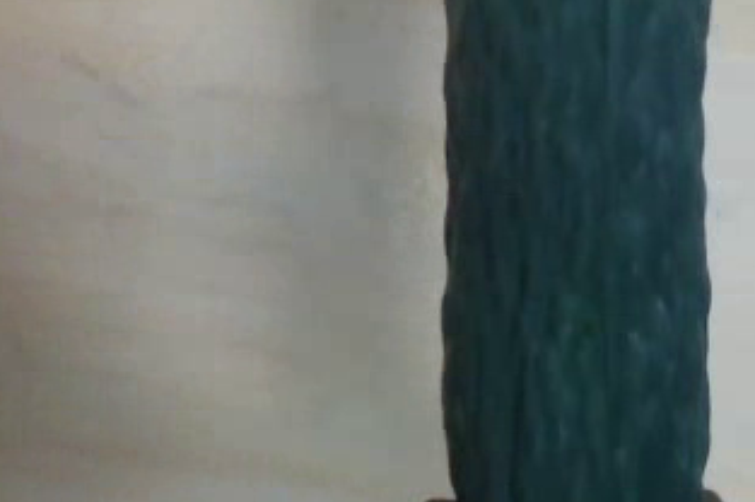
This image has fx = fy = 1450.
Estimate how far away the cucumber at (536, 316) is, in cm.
17.5
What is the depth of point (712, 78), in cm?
29.6
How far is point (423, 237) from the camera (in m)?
0.290
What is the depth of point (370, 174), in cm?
29.1
